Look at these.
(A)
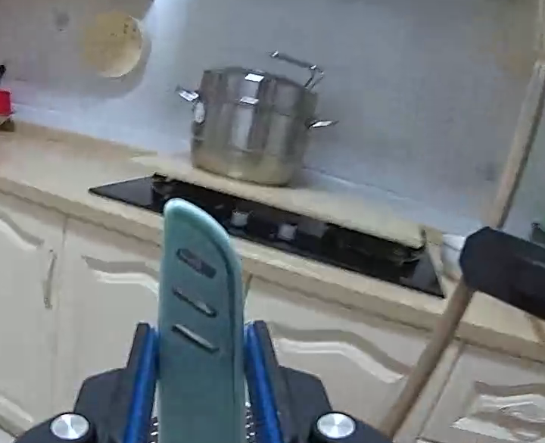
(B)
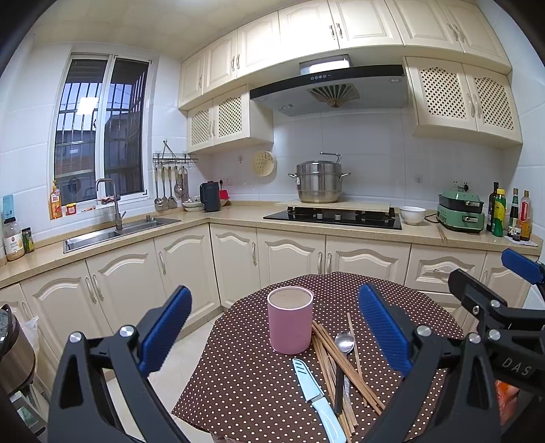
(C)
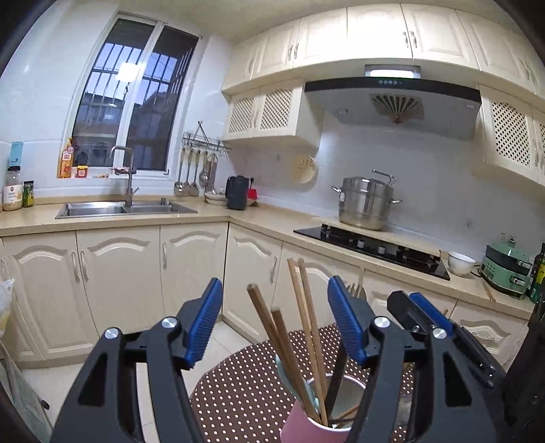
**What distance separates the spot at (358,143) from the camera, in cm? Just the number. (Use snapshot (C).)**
123.5

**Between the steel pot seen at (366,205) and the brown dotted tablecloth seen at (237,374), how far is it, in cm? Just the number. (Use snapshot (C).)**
88.2

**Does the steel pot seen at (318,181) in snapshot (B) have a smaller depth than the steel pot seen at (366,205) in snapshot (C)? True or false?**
False

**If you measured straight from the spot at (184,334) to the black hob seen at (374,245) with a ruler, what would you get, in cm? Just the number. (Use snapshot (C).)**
90.1

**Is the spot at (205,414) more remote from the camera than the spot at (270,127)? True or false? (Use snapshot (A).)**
False

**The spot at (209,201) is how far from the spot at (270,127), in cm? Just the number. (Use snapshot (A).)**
20.8

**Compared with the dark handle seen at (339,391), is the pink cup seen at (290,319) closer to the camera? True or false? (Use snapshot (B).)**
False

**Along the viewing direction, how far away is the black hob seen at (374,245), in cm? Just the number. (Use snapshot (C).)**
83.7

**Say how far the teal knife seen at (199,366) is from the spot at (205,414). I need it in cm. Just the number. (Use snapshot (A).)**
1.3

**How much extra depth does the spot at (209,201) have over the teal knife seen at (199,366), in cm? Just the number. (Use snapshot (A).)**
89.7

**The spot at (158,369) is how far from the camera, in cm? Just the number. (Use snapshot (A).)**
10.8

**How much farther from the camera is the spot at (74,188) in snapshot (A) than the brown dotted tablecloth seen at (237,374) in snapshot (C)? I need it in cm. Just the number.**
67.1

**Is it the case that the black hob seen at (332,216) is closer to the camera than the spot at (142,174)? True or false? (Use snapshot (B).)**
True

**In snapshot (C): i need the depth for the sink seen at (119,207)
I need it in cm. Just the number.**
93.5

